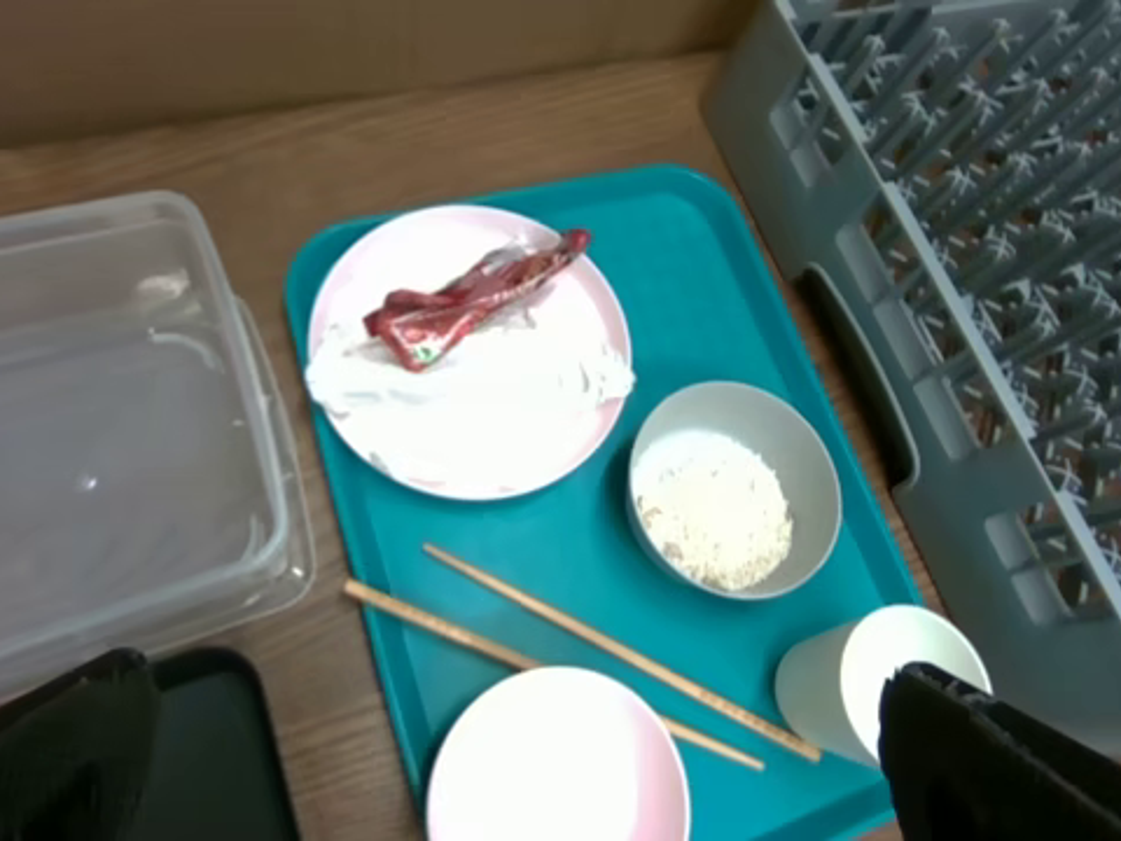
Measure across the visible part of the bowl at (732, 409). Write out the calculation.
Real size ≈ 11.8 cm
Opposite edges: (632, 456), (838, 525)
Size in the image = sqrt((838 - 632)^2 + (525 - 456)^2) = 217 px
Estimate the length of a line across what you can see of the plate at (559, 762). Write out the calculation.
Real size ≈ 11.0 cm
Opposite edges: (440, 754), (676, 754)
Size in the image = 676 - 440 = 236 px
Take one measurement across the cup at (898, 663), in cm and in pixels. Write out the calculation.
Real size ≈ 9.3 cm
Opposite edges: (798, 730), (953, 627)
Size in the image = sqrt((953 - 798)^2 + (730 - 627)^2) = 186 px
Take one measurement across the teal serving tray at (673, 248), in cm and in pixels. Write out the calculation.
Real size ≈ 26.5 cm
Opposite edges: (444, 617), (843, 432)
Size in the image = sqrt((843 - 444)^2 + (617 - 432)^2) = 440 px
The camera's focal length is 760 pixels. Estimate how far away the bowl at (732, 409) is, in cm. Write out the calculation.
Distance from the camera = focal length * real size / size in the image = 760 * 11.8 / 217 = 41.3 cm
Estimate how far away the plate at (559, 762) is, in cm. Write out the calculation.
Distance from the camera = focal length * real size / size in the image = 760 * 11.0 / 236 = 35.4 cm
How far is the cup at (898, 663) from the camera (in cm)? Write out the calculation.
Distance from the camera = focal length * real size / size in the image = 760 * 9.3 / 186 = 38.0 cm
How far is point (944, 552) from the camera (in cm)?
44.9
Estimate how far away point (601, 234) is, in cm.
50.4
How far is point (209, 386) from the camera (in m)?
0.42
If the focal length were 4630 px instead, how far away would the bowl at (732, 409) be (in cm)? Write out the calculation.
Distance from the camera = focal length * real size / size in the image = 4630 * 11.8 / 217 = 251.8 cm
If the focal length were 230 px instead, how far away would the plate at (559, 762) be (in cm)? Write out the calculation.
Distance from the camera = focal length * real size / size in the image = 230 * 11.0 / 236 = 10.7 cm
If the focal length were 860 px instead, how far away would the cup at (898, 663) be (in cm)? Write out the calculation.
Distance from the camera = focal length * real size / size in the image = 860 * 9.3 / 186 = 43.0 cm
